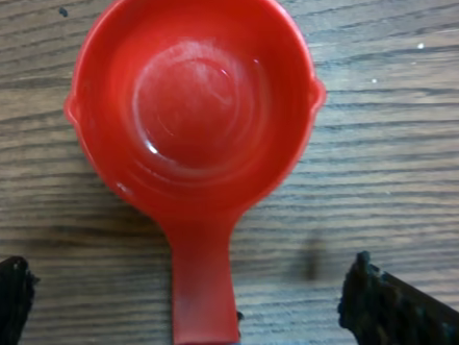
### Along the line the hand is pointing, how far ahead of the fingertips does the red measuring scoop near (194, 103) lie? Use a full sentence.
In the pointing direction, the distance still to close between the jaws and the red measuring scoop is 1.6 inches.

### Tell me how to nudge the arm so it's aiming right at the red measuring scoop. Use a full sentence.
Getting the TCP in line with the red measuring scoop takes 0.0 inches to the right and 1.5 inches up.

